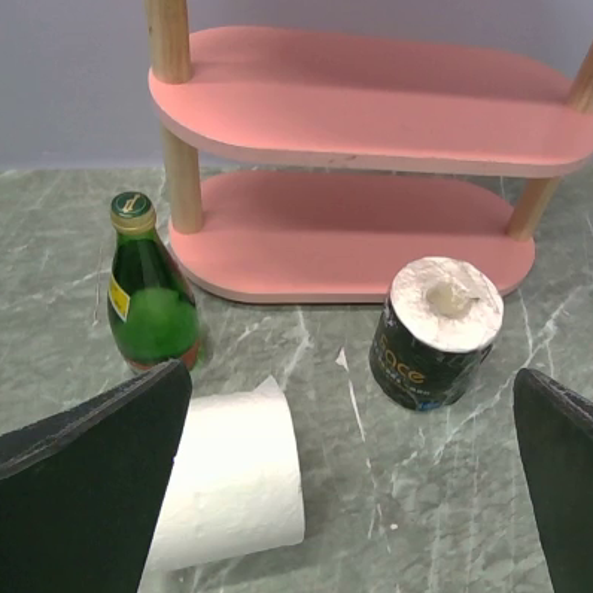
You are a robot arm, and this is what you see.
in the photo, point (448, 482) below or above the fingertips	below
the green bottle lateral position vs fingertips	162 mm left
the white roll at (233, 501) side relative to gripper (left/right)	left
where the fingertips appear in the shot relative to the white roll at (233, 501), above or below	above
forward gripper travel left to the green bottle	194 mm
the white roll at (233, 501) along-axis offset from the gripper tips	57 mm
